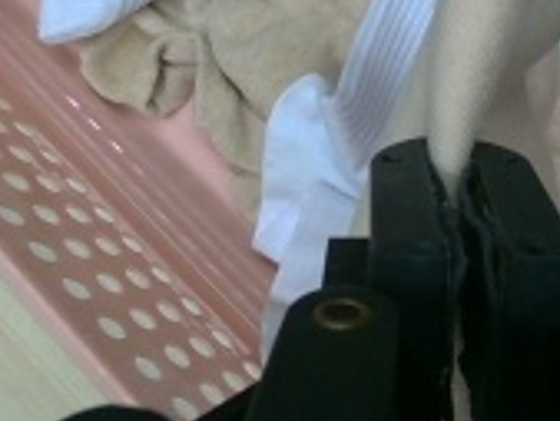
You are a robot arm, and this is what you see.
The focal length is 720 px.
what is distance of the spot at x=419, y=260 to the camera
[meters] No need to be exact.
0.08 meters
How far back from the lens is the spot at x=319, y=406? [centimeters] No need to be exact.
6 centimeters
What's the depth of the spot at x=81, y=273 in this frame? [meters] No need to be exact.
0.22 meters
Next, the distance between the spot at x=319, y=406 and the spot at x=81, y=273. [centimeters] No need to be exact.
17 centimeters
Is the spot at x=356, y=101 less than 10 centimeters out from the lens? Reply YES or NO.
NO
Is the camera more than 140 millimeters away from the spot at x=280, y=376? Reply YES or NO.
NO
